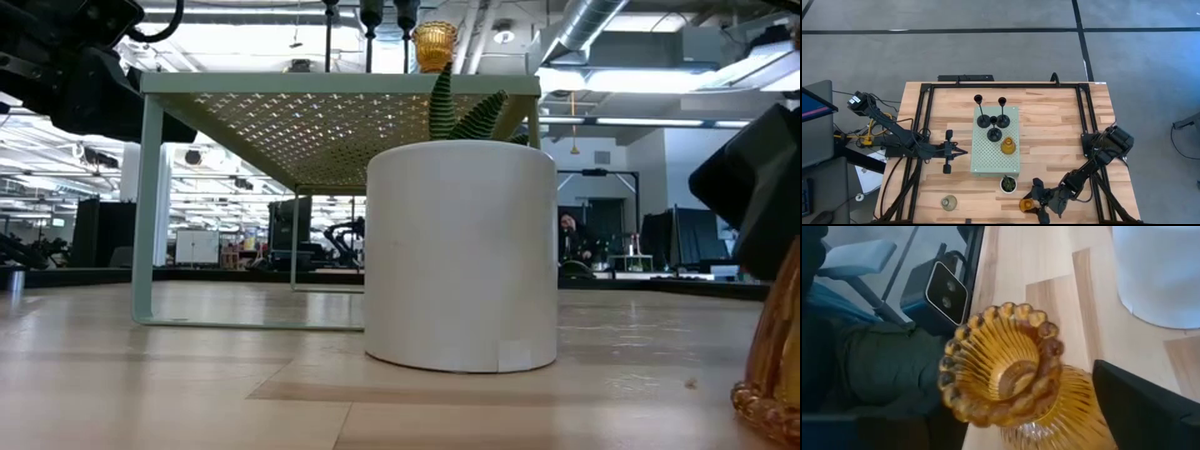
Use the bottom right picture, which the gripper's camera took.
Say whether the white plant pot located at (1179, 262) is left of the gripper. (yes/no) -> No
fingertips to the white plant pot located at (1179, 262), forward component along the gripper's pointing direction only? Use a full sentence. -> To be level with the white plant pot located at (1179, 262), the gripper must still advance 0.3 in.
